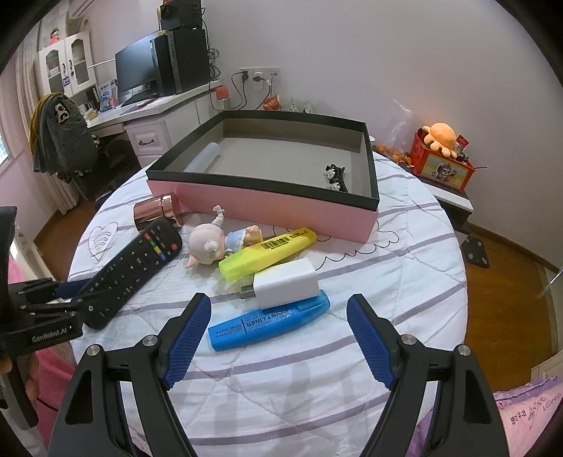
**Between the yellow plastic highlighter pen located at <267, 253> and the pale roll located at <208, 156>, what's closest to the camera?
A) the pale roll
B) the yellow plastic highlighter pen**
B)

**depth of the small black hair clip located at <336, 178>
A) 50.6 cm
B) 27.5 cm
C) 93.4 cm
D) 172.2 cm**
B)

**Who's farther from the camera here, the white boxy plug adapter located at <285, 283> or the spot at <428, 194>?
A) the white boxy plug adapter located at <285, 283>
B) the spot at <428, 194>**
B)

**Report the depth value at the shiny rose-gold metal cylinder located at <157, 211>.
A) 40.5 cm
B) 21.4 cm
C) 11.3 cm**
B)

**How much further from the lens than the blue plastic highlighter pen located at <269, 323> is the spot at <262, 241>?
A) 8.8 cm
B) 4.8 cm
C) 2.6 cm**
B)

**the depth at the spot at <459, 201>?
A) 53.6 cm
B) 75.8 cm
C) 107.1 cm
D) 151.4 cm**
B)

